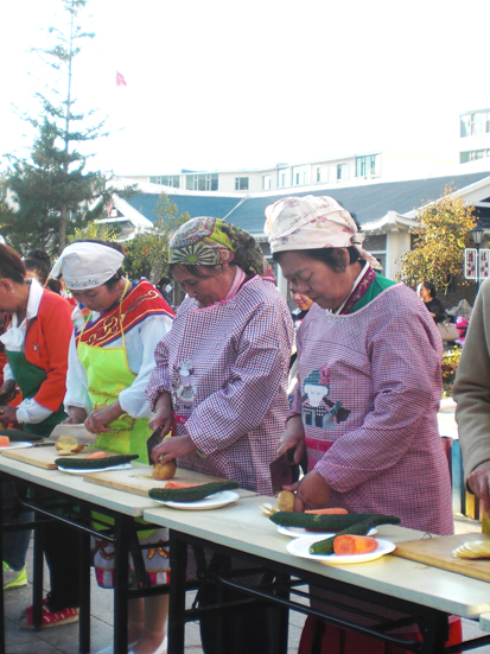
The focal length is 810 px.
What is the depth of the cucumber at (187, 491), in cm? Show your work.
Edge pixels: (148, 494), (237, 487)
Actual size ≈ 26.7 cm
Size in pixels = √((237 - 148)² + (494 - 487)²) = 89 px
Distance = focal length · actual size / size in pixels = 810 · 26.7 / 89 = 243.0 cm
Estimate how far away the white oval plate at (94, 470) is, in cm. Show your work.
Edge pixels: (58, 470), (132, 466)
Actual size ≈ 27.2 cm
Size in pixels = √((132 - 58)² + (470 - 466)²) = 74 px
Distance = focal length · actual size / size in pixels = 810 · 27.2 / 74 = 297.7 cm
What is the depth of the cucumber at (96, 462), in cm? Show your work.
Edge pixels: (55, 463), (137, 458)
Actual size ≈ 30.8 cm
Size in pixels = √((137 - 55)² + (463 - 458)²) = 82 px
Distance = focal length · actual size / size in pixels = 810 · 30.8 / 82 = 304.2 cm
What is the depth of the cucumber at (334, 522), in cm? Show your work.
Edge pixels: (270, 519), (400, 522)
Actual size ≈ 32.0 cm
Size in pixels = √((400 - 270)² + (522 - 519)²) = 130 px
Distance = focal length · actual size / size in pixels = 810 · 32.0 / 130 = 199.4 cm
